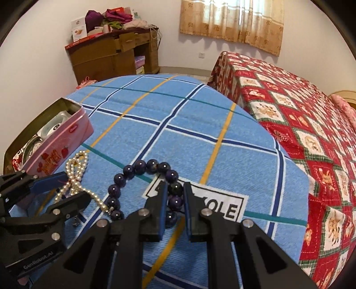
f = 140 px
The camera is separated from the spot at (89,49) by 76.8cm.
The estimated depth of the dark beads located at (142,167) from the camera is 14.3cm.
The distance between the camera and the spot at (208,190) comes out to 12.6cm.
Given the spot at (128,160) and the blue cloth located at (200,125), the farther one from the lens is the blue cloth located at (200,125).
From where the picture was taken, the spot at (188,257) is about 8.8cm away.
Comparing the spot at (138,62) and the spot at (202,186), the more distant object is the spot at (138,62).
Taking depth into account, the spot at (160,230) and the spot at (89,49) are 137.4cm apart.
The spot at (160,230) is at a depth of 6.7cm.
